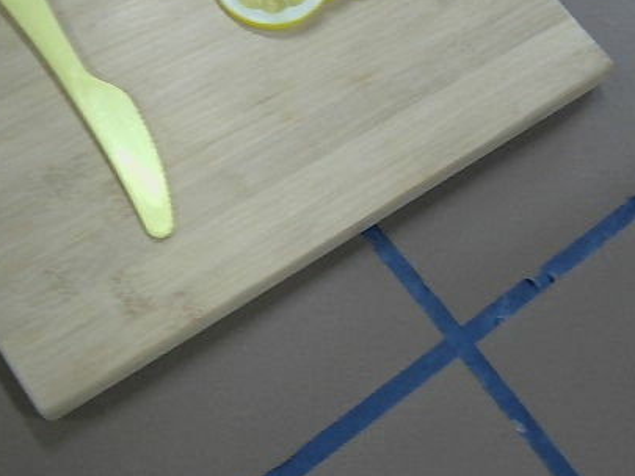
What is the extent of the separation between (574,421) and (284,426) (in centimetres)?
13.3

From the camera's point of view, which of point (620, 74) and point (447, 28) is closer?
point (447, 28)

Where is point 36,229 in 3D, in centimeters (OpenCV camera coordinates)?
(-12.0, -0.4, 31.0)

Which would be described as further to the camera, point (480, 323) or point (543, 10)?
point (543, 10)

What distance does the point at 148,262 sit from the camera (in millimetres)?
313

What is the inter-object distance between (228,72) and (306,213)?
82 mm

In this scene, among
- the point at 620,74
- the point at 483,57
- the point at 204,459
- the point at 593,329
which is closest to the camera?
the point at 204,459

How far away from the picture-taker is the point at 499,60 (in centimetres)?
38.6

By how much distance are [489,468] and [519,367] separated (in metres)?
0.049

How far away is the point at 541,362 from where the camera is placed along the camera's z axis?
33.6 centimetres

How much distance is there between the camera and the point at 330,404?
31.1 cm

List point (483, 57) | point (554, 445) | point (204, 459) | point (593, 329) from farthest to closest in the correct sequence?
point (483, 57) → point (593, 329) → point (554, 445) → point (204, 459)

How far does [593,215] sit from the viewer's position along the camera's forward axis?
0.373m

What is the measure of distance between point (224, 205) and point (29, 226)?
84 mm

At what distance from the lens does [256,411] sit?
0.305 m

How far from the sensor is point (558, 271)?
1.170 ft

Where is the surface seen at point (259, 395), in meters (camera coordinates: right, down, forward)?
(-0.025, 0.067, 0.308)

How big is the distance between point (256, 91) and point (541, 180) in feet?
0.496

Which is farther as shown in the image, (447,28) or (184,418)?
(447,28)

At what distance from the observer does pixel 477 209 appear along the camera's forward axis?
1.190 feet

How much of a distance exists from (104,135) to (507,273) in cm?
19.9

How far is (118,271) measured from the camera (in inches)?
12.18

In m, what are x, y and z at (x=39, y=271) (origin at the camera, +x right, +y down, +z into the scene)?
(-0.116, 0.014, 0.303)
